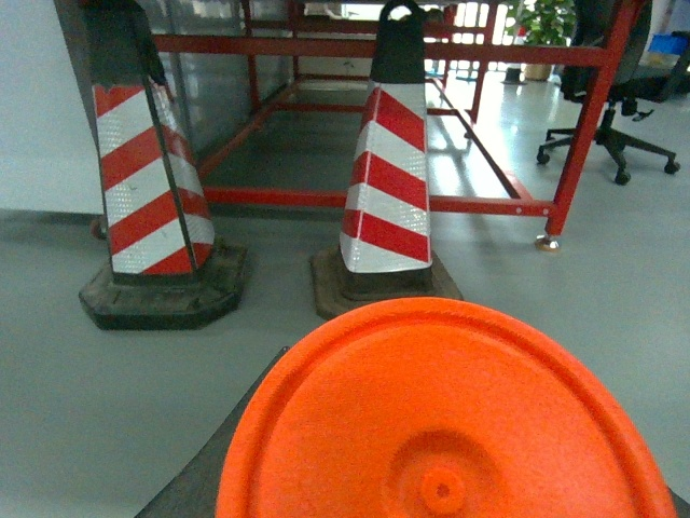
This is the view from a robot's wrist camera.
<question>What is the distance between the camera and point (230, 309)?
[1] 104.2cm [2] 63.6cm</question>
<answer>1</answer>
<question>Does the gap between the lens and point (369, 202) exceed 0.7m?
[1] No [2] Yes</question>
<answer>2</answer>
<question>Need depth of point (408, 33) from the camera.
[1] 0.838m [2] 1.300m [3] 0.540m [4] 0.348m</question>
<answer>1</answer>
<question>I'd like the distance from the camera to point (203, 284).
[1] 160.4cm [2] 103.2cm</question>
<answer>2</answer>
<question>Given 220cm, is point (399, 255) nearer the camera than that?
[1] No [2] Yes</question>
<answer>2</answer>
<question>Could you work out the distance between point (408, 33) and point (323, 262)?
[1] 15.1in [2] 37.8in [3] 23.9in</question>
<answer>3</answer>
